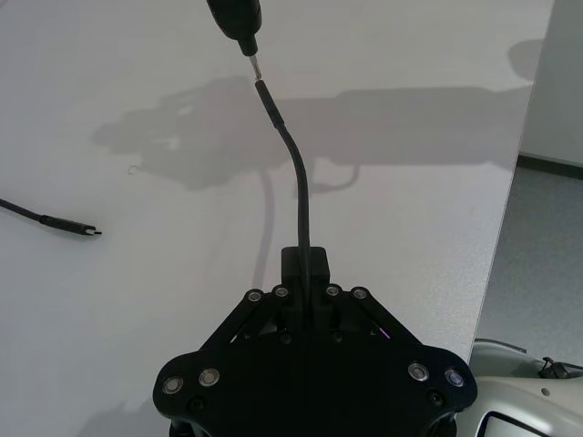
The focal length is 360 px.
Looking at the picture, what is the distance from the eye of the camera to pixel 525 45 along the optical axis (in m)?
0.288

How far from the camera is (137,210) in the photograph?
0.256 meters

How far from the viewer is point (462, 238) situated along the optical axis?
0.724ft

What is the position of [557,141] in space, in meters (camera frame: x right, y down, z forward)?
(0.755, -0.223, 1.005)

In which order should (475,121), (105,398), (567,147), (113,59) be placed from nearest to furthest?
(105,398), (475,121), (113,59), (567,147)

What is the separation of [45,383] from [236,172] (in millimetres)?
177

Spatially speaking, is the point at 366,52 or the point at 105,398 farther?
the point at 366,52

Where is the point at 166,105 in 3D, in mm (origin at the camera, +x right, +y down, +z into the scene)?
(-106, -98, 305)

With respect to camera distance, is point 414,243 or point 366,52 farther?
point 366,52

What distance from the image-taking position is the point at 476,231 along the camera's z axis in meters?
0.222

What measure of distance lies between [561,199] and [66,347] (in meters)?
1.423

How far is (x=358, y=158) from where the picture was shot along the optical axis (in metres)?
0.253

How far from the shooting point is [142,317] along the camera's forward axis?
8.77 inches

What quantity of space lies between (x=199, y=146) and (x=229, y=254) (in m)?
0.096

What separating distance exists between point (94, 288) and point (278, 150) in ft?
0.518

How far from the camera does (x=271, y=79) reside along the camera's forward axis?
0.976 feet

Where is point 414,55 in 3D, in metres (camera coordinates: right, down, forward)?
(0.101, -0.135, 0.292)

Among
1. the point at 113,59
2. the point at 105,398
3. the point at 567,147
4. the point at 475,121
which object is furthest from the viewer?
the point at 567,147

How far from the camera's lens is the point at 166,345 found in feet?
0.699

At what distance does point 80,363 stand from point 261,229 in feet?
0.448

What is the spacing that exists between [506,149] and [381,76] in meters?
0.109

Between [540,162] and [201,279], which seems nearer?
[201,279]

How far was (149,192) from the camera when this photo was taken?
263 mm
